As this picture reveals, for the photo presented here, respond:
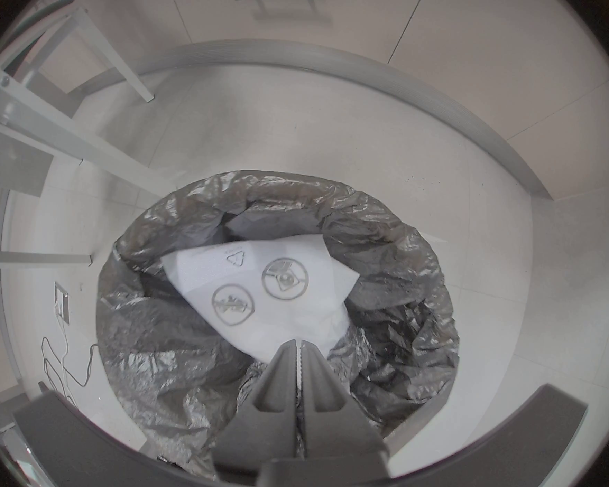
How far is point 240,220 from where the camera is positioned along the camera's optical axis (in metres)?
0.080

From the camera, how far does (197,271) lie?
0.083 meters

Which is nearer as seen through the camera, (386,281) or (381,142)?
(386,281)

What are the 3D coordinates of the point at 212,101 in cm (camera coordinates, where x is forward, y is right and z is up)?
(33.9, -22.1, 35.2)

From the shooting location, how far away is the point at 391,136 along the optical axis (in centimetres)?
36.2

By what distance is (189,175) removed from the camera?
32.1 centimetres

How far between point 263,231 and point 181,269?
1.91 inches

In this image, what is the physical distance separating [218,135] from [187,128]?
0.096 metres

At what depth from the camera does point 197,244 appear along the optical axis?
83 mm

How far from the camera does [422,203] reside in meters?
0.353

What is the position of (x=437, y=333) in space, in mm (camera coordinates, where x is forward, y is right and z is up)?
(84, 79, -52)

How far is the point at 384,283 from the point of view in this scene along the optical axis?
0.304 feet

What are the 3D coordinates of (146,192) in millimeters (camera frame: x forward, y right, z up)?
(309, -354, 118)

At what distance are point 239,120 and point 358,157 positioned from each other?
27.3 cm

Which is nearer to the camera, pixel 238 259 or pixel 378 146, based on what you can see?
pixel 238 259

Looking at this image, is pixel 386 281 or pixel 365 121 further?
pixel 365 121

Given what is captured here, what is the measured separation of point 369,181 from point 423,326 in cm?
32.2

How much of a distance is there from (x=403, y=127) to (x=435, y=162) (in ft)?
0.382

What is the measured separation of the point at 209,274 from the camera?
8.4 cm

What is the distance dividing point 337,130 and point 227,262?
38.6cm

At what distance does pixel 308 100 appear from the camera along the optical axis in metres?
0.354
